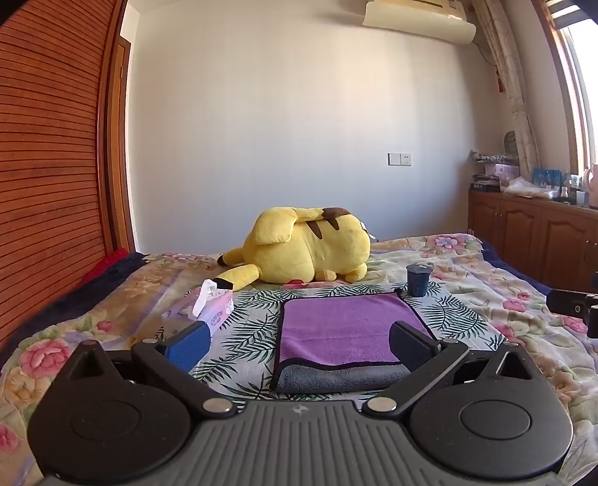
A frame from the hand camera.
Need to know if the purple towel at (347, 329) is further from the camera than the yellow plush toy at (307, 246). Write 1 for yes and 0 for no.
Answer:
0
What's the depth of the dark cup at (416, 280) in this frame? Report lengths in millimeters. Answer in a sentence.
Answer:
Seen from the camera, the dark cup at (416, 280) lies at a depth of 619 millimeters.
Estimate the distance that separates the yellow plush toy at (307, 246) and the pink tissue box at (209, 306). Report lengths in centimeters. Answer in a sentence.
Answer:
The 3D distance between the yellow plush toy at (307, 246) and the pink tissue box at (209, 306) comes to 37.6 centimeters.
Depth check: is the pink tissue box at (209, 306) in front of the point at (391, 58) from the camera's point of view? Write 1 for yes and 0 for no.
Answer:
1
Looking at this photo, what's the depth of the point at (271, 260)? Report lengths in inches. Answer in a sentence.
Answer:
The distance from the camera to the point at (271, 260) is 30.1 inches.
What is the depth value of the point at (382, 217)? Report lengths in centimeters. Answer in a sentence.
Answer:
From where the picture was taken, the point at (382, 217) is about 180.6 centimeters away.
